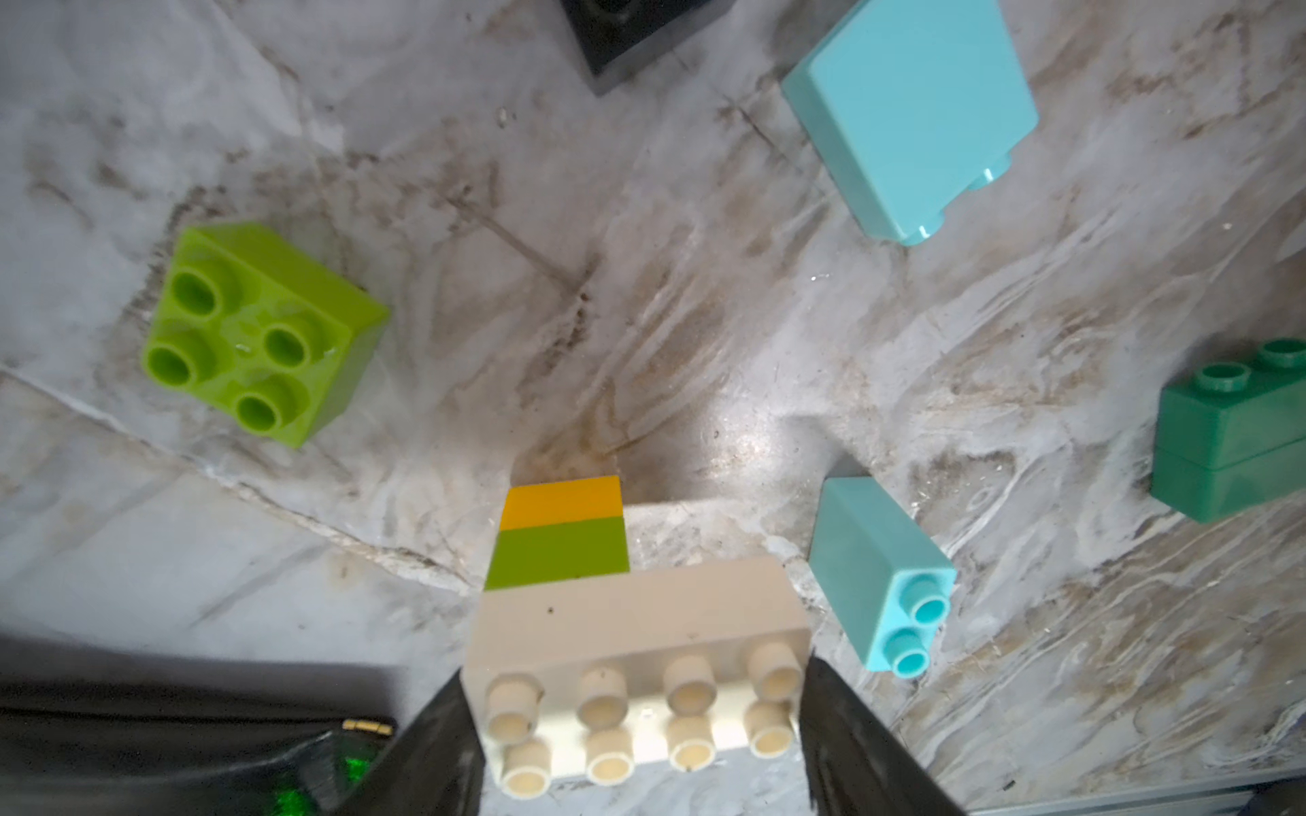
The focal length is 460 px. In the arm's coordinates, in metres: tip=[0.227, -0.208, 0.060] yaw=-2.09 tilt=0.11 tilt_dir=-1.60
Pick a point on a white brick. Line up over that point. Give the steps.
White brick: at (636, 621)
Where the gripper would land: (645, 683)
Error right in the picture ≈ -0.002 m
Error up in the picture ≈ 0.018 m
Picture right, in the arm's axes = (cos(yaw), sin(yaw)) = (cos(-2.09), sin(-2.09)) = (-0.496, -0.868)
Picture up, in the arm's axes = (-sin(yaw), cos(yaw)) = (0.868, -0.496)
Move = error right × picture right + error up × picture up = -0.002 × (-0.496, -0.868) + 0.018 × (0.868, -0.496) = (0.017, -0.007) m
Target = tip + move = (0.227, -0.208) + (0.017, -0.007) = (0.244, -0.215) m
Distance to move = √(0.017² + (-0.007)²) = 0.018 m
Lined up before moving (within 0.02 m)? 0.018 < 0.02, so yes
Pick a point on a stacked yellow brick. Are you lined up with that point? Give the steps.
Stacked yellow brick: at (562, 502)
Where the gripper would land: (645, 683)
Error right in the picture ≈ -0.018 m
Error up in the picture ≈ 0.018 m
Picture right, in the arm's axes = (cos(yaw), sin(yaw)) = (cos(-2.09), sin(-2.09)) = (-0.496, -0.868)
Picture up, in the arm's axes = (-sin(yaw), cos(yaw)) = (0.868, -0.496)
Move = error right × picture right + error up × picture up = -0.018 × (-0.496, -0.868) + 0.018 × (0.868, -0.496) = (0.025, 0.007) m
Target = tip + move = (0.227, -0.208) + (0.025, 0.007) = (0.252, -0.201) m
Distance to move = √(0.025² + 0.007²) = 0.026 m
Lined up (within 0.02 m)? 0.026 ≥ 0.02, so no
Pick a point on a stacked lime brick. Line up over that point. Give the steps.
Stacked lime brick: at (557, 552)
Where the gripper would land: (645, 683)
Error right in the picture ≈ -0.018 m
Error up in the picture ≈ 0.018 m
Picture right, in the arm's axes = (cos(yaw), sin(yaw)) = (cos(-2.09), sin(-2.09)) = (-0.496, -0.868)
Picture up, in the arm's axes = (-sin(yaw), cos(yaw)) = (0.868, -0.496)
Move = error right × picture right + error up × picture up = -0.018 × (-0.496, -0.868) + 0.018 × (0.868, -0.496) = (0.025, 0.007) m
Target = tip + move = (0.227, -0.208) + (0.025, 0.007) = (0.252, -0.201) m
Distance to move = √(0.025² + 0.007²) = 0.026 m
Lined up before moving (within 0.02 m)? 0.026 ≥ 0.02, so no
